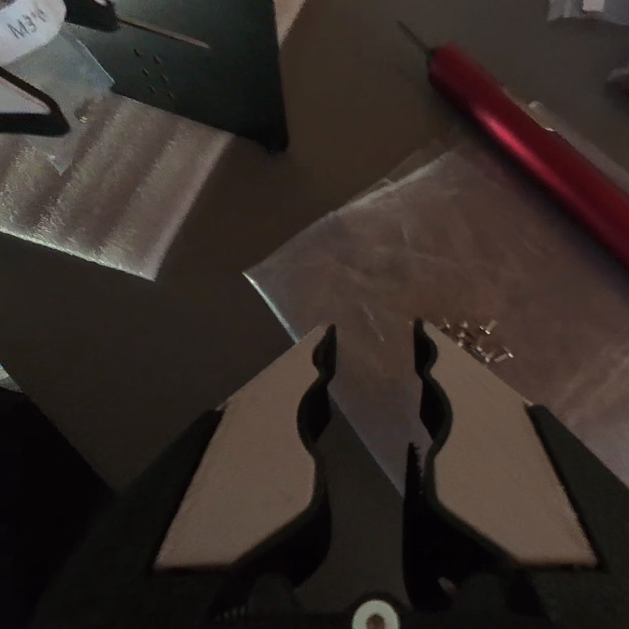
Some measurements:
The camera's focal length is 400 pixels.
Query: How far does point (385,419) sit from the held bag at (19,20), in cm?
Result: 15.1
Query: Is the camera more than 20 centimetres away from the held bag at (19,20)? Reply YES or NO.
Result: NO
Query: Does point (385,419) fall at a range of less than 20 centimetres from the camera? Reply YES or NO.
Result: YES
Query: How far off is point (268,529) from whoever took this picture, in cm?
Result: 6.5
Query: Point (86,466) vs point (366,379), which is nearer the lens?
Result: point (366,379)
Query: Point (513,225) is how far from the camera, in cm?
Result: 17.8
